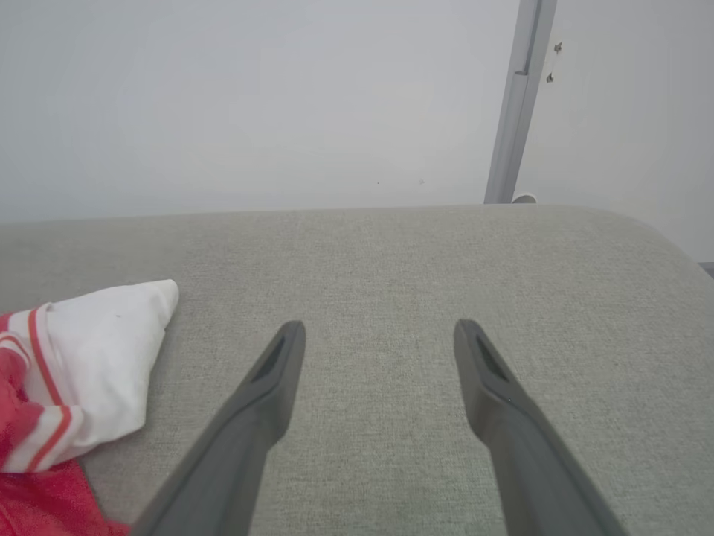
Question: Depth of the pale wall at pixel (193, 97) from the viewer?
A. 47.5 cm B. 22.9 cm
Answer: A. 47.5 cm

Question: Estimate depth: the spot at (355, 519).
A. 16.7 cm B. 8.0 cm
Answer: A. 16.7 cm

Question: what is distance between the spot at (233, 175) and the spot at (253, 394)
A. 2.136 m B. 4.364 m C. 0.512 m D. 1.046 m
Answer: C. 0.512 m

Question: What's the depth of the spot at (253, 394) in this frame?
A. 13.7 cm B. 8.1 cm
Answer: B. 8.1 cm

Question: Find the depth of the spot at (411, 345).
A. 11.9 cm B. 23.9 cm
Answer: B. 23.9 cm

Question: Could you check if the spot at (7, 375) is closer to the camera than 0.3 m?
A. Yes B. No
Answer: A. Yes

